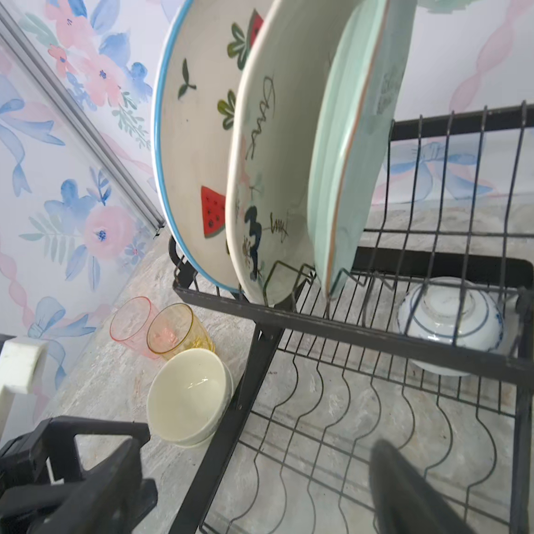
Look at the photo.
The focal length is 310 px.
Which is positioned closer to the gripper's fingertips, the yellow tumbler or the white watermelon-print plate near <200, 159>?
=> the white watermelon-print plate
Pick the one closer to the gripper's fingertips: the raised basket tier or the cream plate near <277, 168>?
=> the raised basket tier
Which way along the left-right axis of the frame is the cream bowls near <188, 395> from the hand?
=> left
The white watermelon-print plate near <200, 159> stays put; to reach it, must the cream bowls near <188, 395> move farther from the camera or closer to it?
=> closer
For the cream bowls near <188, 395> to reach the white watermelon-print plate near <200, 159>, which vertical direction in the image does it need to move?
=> up
